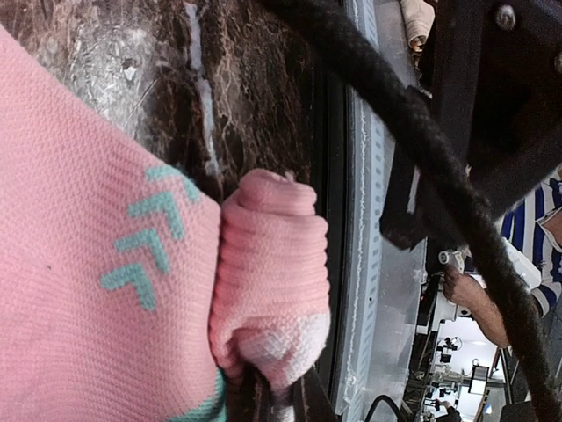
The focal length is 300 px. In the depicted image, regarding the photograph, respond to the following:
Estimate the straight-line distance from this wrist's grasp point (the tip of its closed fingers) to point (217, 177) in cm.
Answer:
6.8

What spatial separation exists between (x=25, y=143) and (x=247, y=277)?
61mm

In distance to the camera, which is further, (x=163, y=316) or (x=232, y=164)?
(x=232, y=164)

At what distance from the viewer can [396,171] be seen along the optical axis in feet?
0.399

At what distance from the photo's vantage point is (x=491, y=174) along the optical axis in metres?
0.060

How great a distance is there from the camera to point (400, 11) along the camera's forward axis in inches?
15.52

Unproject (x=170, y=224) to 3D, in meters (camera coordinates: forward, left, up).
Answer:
(0.062, 0.022, -0.003)

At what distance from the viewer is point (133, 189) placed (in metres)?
0.060

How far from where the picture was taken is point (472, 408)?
2.313 metres

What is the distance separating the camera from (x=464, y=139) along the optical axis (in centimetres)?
6.2

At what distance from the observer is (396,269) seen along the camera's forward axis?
0.315 metres

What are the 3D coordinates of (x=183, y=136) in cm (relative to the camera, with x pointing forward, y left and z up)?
(8.3, 2.6, 2.2)

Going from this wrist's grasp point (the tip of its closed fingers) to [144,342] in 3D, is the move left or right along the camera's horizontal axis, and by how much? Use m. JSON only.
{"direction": "left", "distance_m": 0.032}

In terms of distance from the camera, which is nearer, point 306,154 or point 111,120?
point 111,120

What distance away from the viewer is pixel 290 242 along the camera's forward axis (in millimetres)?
80

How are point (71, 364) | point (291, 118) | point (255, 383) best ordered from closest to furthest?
point (71, 364) → point (255, 383) → point (291, 118)

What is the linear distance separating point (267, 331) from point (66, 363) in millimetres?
51

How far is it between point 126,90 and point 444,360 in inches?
138.39

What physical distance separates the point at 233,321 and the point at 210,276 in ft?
0.046

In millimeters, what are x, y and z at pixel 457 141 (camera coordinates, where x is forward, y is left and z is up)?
(62, -45, 17)

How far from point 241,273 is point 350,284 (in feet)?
0.459

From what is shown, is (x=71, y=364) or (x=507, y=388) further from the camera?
(x=507, y=388)

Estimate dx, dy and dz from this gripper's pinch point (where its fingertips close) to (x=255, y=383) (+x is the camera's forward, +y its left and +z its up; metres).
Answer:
(-0.019, 0.007, 0.007)

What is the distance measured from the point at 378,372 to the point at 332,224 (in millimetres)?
235

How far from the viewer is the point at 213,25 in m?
0.088

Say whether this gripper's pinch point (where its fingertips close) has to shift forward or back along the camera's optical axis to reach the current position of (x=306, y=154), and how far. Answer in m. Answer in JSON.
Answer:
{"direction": "forward", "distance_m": 0.051}

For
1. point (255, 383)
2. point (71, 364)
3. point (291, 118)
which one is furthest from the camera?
point (291, 118)
